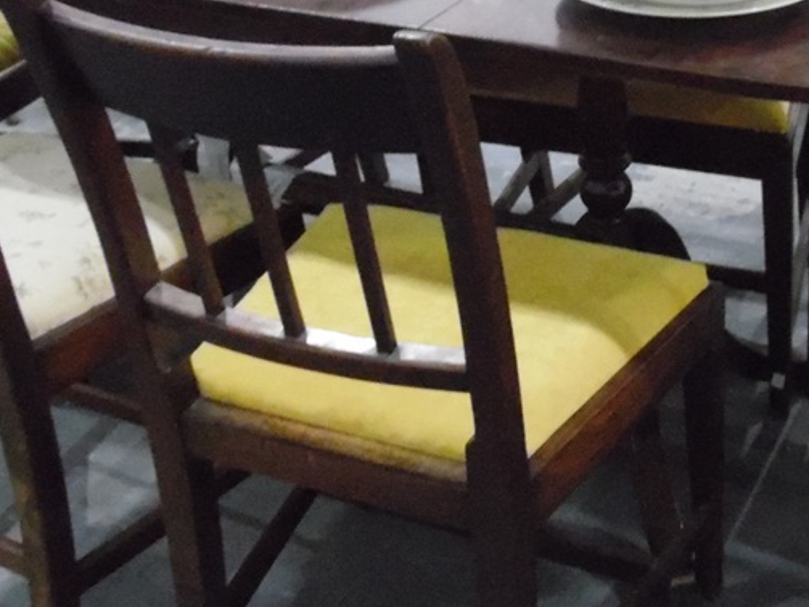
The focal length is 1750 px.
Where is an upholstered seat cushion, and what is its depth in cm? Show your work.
Pixel: (546, 316)
Endpoints: (193, 371), (708, 282)
Apparent size = sqrt((708 - 193)^2 + (371 - 282)^2) = 523 px
True size ≈ 49.9 cm
Depth = focal length * true size / apparent size = 1750 * 49.9 / 523 = 167.0 cm
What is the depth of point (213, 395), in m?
1.648
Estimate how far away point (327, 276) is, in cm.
175.8
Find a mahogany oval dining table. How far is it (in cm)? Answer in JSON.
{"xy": [597, 42], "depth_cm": 155.1}
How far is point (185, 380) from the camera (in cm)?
164.6
